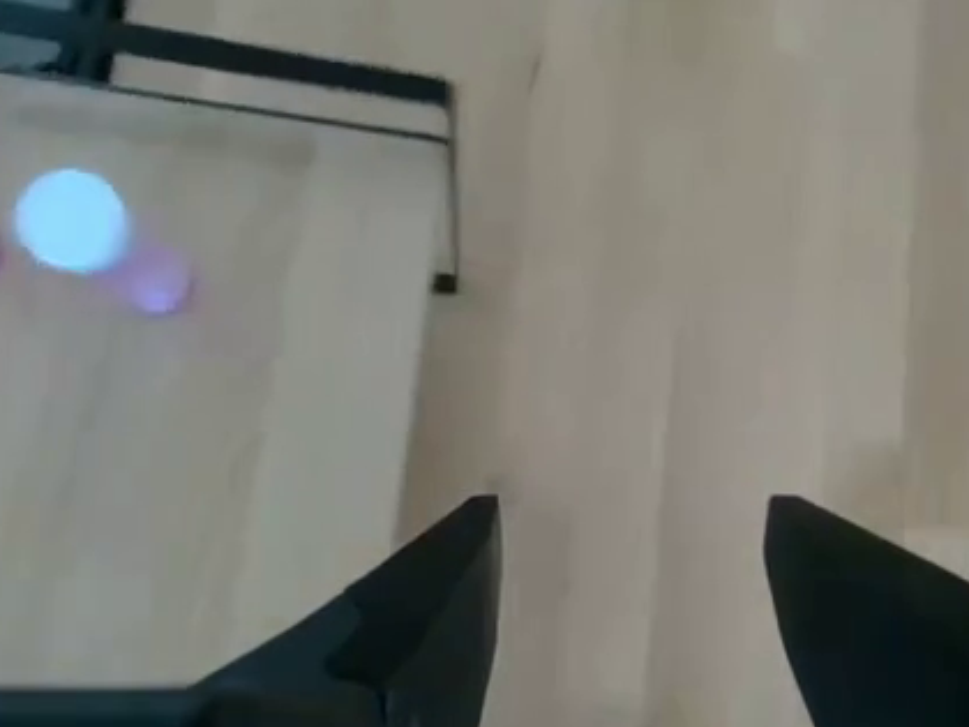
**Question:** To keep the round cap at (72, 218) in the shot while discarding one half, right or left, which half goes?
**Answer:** right

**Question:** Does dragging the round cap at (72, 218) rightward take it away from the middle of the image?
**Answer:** no

